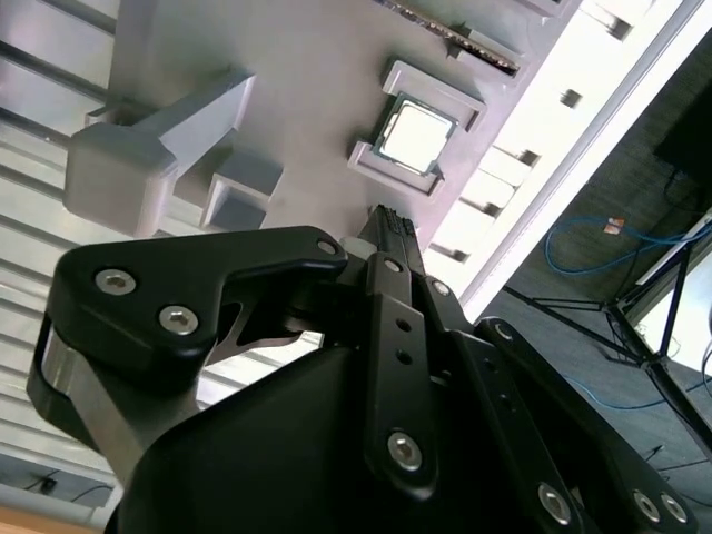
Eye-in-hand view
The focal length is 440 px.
The estimated depth of the surface at [150, 170] from the camera is 5.2 inches.
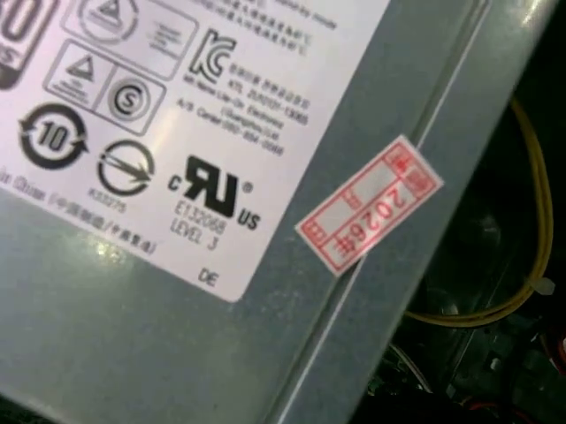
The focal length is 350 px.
The estimated depth of the surface at [531, 128] from the camera is 4.0 inches.
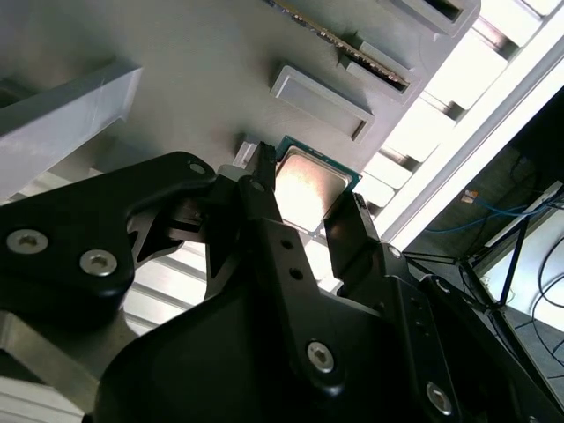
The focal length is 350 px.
The estimated depth of the surface at [70, 333] from the camera is 2.5 inches.
